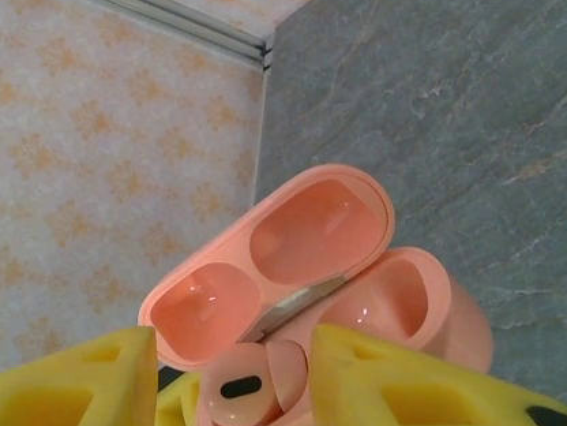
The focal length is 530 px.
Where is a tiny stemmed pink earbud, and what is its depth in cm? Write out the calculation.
Pixel: (254, 382)
Edges: (232, 346), (277, 418)
Apparent size = √((277 − 232)² + (418 − 346)²) = 85 px
Real size ≈ 1.6 cm
Depth = focal length × real size ÷ apparent size = 530 × 1.6 ÷ 85 = 10.0 cm
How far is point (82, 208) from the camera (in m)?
0.69
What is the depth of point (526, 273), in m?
0.36
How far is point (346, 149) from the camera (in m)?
0.57
